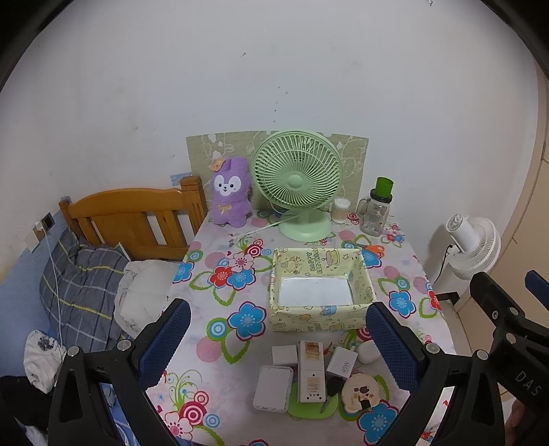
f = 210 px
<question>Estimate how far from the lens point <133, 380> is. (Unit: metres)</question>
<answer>0.045</answer>
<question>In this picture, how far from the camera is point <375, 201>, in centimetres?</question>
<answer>57.4</answer>
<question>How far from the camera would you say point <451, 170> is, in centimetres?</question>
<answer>59.9</answer>
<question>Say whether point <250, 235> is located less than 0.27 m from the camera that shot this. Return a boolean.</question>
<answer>False</answer>
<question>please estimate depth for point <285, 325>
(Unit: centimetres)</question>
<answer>38.0</answer>
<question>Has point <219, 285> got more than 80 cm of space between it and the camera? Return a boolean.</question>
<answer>False</answer>
